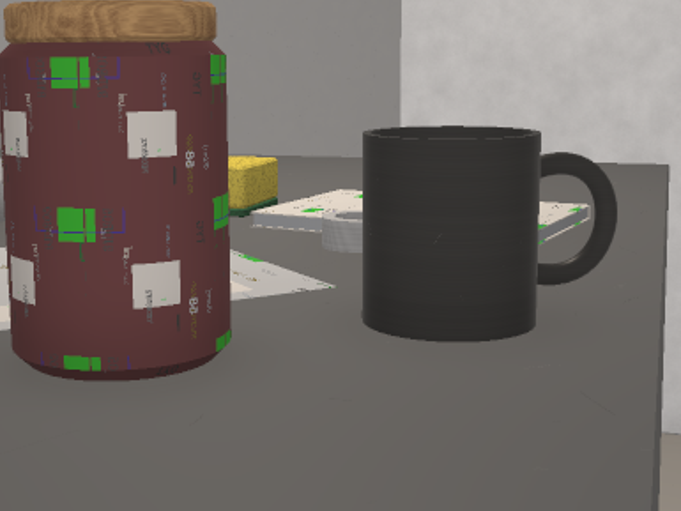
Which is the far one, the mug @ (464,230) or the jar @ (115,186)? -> The mug.
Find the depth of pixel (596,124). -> 2153 millimetres.
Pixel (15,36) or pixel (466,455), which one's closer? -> Pixel (466,455).
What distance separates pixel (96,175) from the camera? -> 395 millimetres.
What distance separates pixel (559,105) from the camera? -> 2165 millimetres.
